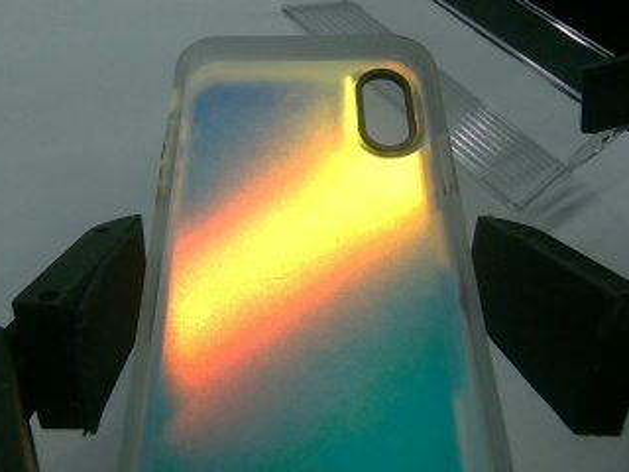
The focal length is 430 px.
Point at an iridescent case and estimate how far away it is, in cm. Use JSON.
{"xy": [311, 354], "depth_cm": 8.0}
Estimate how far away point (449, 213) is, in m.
0.089
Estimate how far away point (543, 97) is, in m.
0.384
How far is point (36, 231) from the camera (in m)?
0.175
